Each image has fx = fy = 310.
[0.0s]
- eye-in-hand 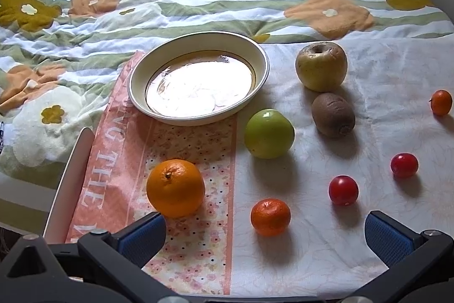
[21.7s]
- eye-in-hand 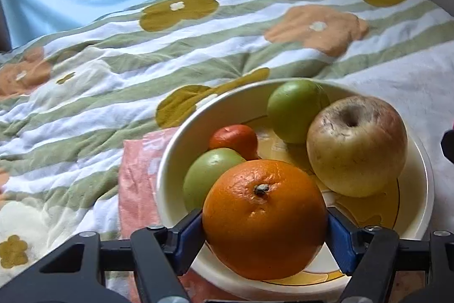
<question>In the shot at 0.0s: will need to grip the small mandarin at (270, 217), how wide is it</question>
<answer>Approximately 3.9 cm.</answer>
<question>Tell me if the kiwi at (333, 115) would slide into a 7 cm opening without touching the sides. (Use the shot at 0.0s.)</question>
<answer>Yes.</answer>
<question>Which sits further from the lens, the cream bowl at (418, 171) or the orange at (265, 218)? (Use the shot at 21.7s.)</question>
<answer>The cream bowl is the more distant one.</answer>
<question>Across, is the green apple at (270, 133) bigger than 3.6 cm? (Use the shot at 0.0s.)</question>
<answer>Yes.</answer>
